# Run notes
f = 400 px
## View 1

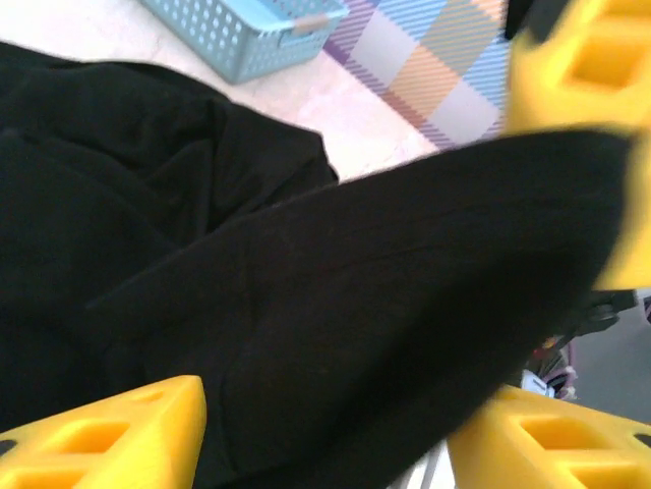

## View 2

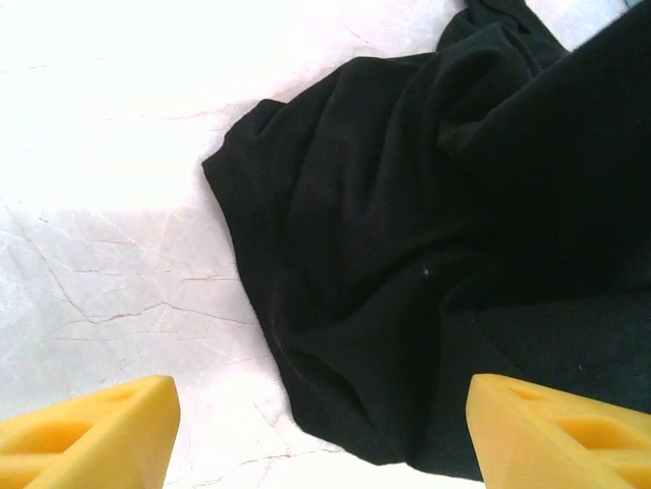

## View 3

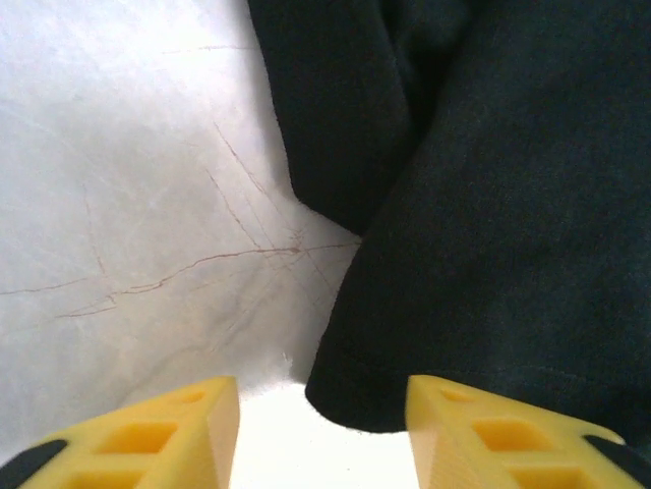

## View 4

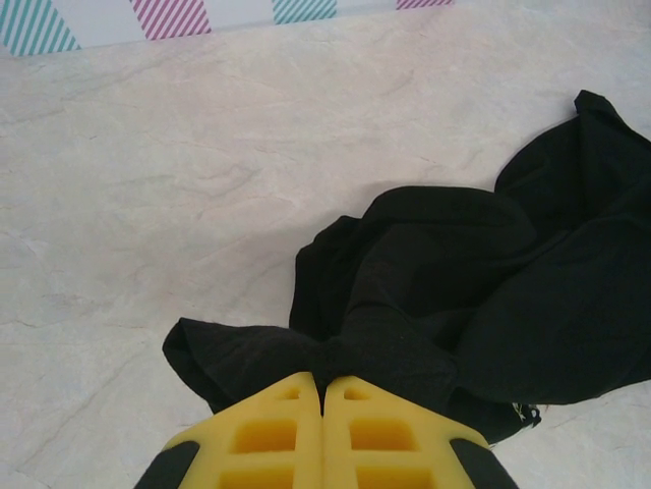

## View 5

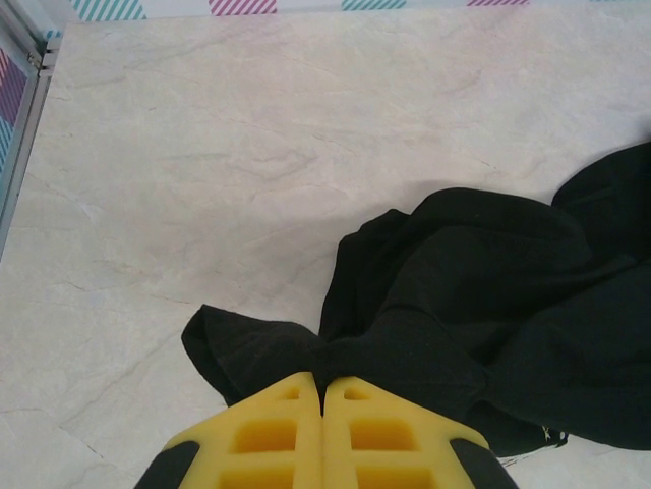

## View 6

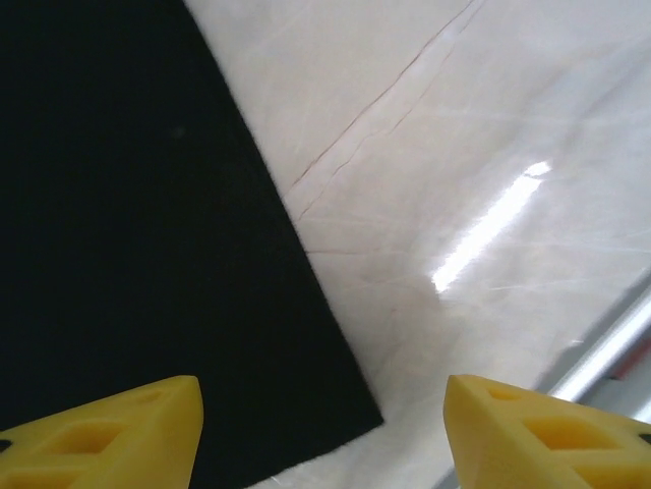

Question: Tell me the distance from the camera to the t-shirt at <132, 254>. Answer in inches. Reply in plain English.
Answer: Along the camera's viewing axis, the t-shirt at <132, 254> is 4.2in out.

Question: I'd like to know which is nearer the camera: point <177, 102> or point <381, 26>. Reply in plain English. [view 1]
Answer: Looking at point <177, 102> and point <381, 26>, what sits nearer the lens is point <177, 102>.

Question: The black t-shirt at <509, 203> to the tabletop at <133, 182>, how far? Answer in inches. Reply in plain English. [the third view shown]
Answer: The actual distance between the black t-shirt at <509, 203> and the tabletop at <133, 182> is close to 3.2in.

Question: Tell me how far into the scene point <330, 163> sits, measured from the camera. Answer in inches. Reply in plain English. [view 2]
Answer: Relative to the camera, point <330, 163> sits at a depth of 8.9in.

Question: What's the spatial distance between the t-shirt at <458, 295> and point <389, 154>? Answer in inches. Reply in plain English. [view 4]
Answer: The real-world distance between the t-shirt at <458, 295> and point <389, 154> is approximately 7.4in.

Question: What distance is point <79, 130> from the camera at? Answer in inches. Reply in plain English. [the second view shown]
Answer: Point <79, 130> appears at a camera distance of 9.0in.

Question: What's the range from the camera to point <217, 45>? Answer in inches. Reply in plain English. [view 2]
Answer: The depth of point <217, 45> is 11.0in.

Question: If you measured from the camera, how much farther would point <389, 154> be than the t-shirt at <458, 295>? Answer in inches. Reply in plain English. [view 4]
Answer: The additional distance from the camera to point <389, 154>, beyond the t-shirt at <458, 295>, is 4.1in.

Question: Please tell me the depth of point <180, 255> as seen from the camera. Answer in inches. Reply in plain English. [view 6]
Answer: Seen from the camera, point <180, 255> lies at a depth of 4.2in.

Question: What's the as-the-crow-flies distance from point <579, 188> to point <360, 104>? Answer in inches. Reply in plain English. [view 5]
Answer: distance from point <579, 188> to point <360, 104> is roughly 10.1in

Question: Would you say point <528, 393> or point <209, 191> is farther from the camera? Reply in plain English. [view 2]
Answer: Seen from the camera, of point <528, 393> and point <209, 191> the further one is point <209, 191>.

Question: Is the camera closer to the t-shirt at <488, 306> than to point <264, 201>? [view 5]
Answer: yes

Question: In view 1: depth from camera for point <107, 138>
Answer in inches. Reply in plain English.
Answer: From where the picture was taken, point <107, 138> is about 13.2in away.

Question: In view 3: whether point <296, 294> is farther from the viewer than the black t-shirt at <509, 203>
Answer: yes

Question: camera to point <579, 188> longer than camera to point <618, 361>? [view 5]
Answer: yes

